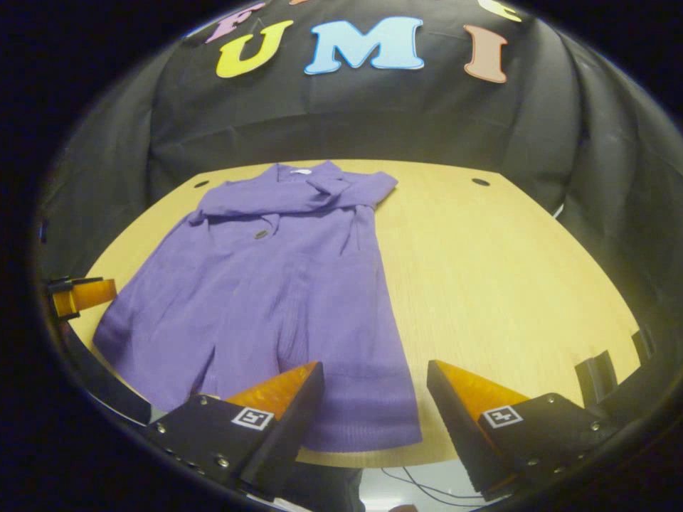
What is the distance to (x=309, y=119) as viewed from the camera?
1.871 feet

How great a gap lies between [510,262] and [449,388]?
23.5 cm

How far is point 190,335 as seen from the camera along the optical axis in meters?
0.18

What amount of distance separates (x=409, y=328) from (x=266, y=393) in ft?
0.45

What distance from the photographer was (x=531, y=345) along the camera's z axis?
0.15 meters

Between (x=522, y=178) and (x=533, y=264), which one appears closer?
(x=533, y=264)

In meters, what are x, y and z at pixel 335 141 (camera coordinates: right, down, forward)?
(-0.031, -0.387, 0.606)

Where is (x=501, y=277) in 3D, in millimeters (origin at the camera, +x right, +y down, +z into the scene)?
(190, 29, 223)

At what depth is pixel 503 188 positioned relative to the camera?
0.44 metres

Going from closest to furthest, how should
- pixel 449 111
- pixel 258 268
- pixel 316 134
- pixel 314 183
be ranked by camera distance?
1. pixel 258 268
2. pixel 314 183
3. pixel 449 111
4. pixel 316 134

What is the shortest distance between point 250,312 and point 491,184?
1.925 feet

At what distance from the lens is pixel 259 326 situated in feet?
0.55

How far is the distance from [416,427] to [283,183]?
1.486 feet

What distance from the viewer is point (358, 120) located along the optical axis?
545mm

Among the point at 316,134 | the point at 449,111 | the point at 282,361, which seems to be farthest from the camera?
the point at 316,134

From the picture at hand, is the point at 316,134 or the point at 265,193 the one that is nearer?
the point at 265,193

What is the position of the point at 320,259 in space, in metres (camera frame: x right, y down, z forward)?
(-0.023, 0.005, 0.251)

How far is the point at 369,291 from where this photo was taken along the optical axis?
0.670 ft

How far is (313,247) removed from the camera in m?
0.26

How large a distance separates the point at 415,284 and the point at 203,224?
13.95 inches

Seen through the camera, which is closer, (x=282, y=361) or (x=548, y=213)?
(x=282, y=361)

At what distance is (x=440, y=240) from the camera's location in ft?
0.94

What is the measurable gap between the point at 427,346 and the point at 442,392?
0.244ft
